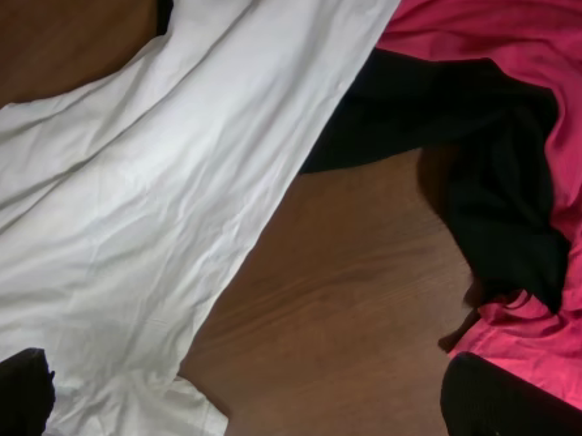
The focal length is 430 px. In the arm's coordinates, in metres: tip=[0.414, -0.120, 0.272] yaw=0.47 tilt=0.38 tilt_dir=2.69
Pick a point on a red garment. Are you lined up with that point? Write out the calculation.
Red garment: pixel (573, 37)
Spot straight below the gripper: (326, 219)
Offset right in the image: about 0.160 m
Offset up in the image: about 0.130 m
Image right, in the arm's axes = (cos(yaw), sin(yaw)) = (cos(0.47), sin(0.47)) = (0.892, 0.453)
Image up, in the arm's axes = (-sin(yaw), cos(yaw)) = (-0.453, 0.892)
Move = offset right * image right + offset up * image up = 0.160 * (0.892, 0.453) + 0.130 * (-0.453, 0.892) = (0.084, 0.188) m
New position = tip + move = (0.414, -0.120) + (0.084, 0.188) = (0.498, 0.068) m
Length of the move = sqrt(0.084^2 + 0.188^2) = 0.206 m
Lined up (within 0.02 m)? 0.206 >= 0.02, so no
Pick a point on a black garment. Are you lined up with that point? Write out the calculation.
Black garment: pixel (416, 103)
Spot straight below the gripper: (326, 219)
Offset right in the image: about 0.068 m
Offset up in the image: about 0.093 m
Image right, in the arm's axes = (cos(yaw), sin(yaw)) = (cos(0.47), sin(0.47)) = (0.892, 0.453)
Image up, in the arm's axes = (-sin(yaw), cos(yaw)) = (-0.453, 0.892)
Move = offset right * image right + offset up * image up = 0.068 * (0.892, 0.453) + 0.093 * (-0.453, 0.892) = (0.019, 0.114) m
New position = tip + move = (0.414, -0.120) + (0.019, 0.114) = (0.433, -0.006) m
Length of the move = sqrt(0.019^2 + 0.114^2) = 0.116 m
Lined up (within 0.02 m)? 0.116 >= 0.02, so no
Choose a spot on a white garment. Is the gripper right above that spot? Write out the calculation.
White garment: pixel (58, 239)
Spot straight below the gripper: (326, 219)
Offset right in the image: about -0.266 m
Offset up in the image: about -0.029 m
Image right, in the arm's axes = (cos(yaw), sin(yaw)) = (cos(0.47), sin(0.47)) = (0.892, 0.453)
Image up, in the arm's axes = (-sin(yaw), cos(yaw)) = (-0.453, 0.892)
Move = offset right * image right + offset up * image up = -0.266 * (0.892, 0.453) + (-0.029) * (-0.453, 0.892) = (-0.224, -0.146) m
New position = tip + move = (0.414, -0.120) + (-0.224, -0.146) = (0.190, -0.266) m
Length of the move = sqrt((-0.224)^2 + (-0.146)^2) = 0.267 m
Lined up (within 0.02 m)? 0.267 >= 0.02, so no
